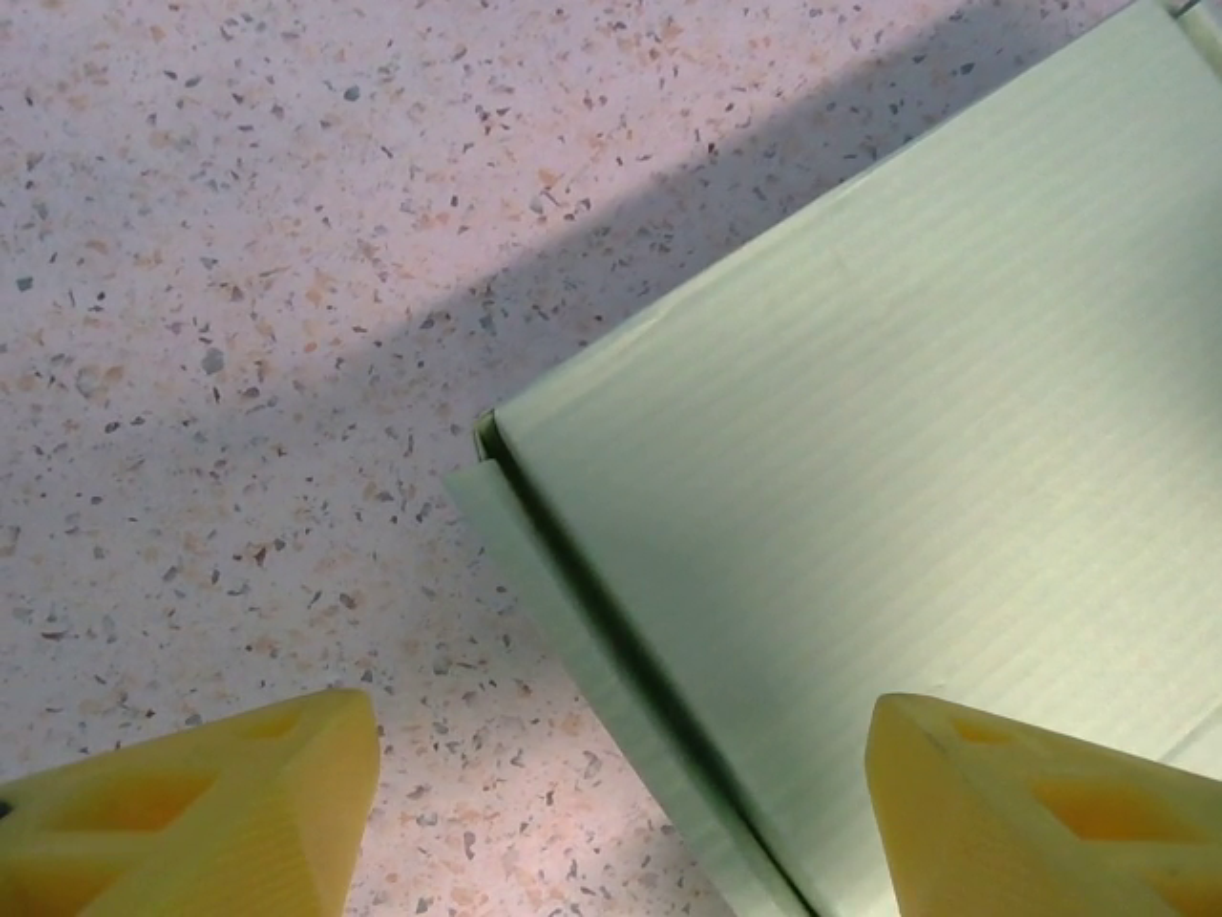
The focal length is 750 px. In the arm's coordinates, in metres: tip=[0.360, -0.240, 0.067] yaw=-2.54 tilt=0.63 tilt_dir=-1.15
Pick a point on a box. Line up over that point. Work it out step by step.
Box: pixel (902, 453)
Spot straight below the gripper: (611, 714)
Error right in the picture ~ 0.045 m
Error up in the picture ~ 0.038 m
Picture right, in the arm's axes = (cos(yaw), sin(yaw)) = (cos(-2.54), sin(-2.54)) = (-0.824, -0.566)
Picture up, in the arm's axes = (-sin(yaw), cos(yaw)) = (0.566, -0.824)
Move = error right * picture right + error up * picture up = 0.045 * (-0.824, -0.566) + 0.038 * (0.566, -0.824) = (-0.016, -0.057) m
New position = tip + move = (0.360, -0.240) + (-0.016, -0.057) = (0.344, -0.297) m
Distance to move = sqrt((-0.016)**2 + (-0.057)**2) = 0.059 m
Lined up before the move (within 0.02 m)? 0.059 >= 0.02, so no
